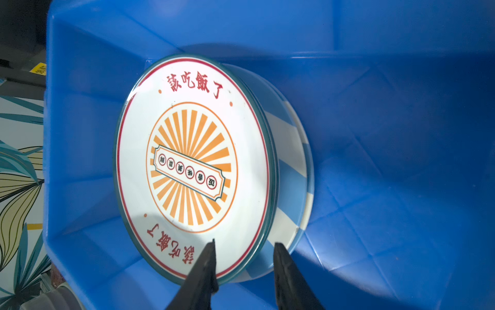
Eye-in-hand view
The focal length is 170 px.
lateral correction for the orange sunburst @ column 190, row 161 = left
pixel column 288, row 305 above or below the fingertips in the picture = below
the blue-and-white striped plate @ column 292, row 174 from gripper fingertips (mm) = 66
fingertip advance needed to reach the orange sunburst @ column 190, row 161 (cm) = 9.5
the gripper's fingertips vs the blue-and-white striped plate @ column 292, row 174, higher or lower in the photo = lower
